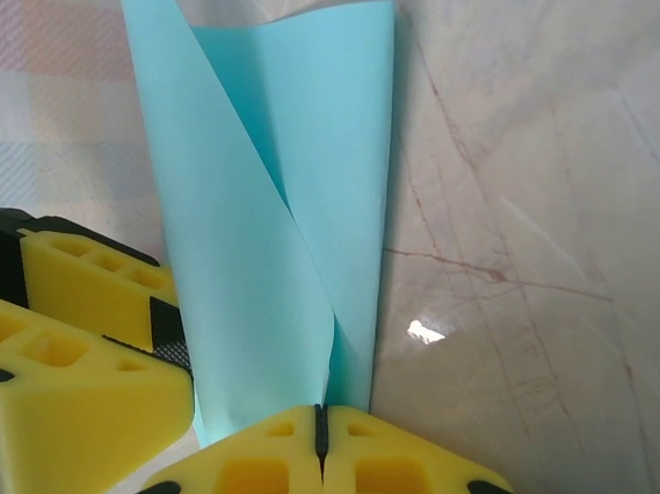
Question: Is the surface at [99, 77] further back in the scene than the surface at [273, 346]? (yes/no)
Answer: Yes

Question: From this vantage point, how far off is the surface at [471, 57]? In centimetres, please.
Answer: 6.4 cm

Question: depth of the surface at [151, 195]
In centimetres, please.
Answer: 15.1 cm

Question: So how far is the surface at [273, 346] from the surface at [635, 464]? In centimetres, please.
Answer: 6.5 cm

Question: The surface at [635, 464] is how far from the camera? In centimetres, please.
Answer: 5.5 cm

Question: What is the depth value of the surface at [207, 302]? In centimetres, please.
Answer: 10.3 cm

